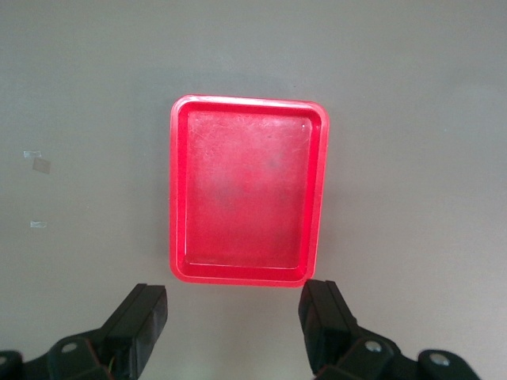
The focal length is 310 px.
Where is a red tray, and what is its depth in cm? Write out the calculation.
Pixel: (247, 158)
Endpoints: (241, 284), (250, 98)
Span in pixels = sqrt((250 - 241)^2 + (284 - 98)^2) = 186 px
Real span ≈ 33.1 cm
Depth = focal length * real span / span in pixels = 310 * 33.1 / 186 = 55.2 cm
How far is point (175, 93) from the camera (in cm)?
53.0
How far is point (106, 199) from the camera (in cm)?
56.3
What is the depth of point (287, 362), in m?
0.628
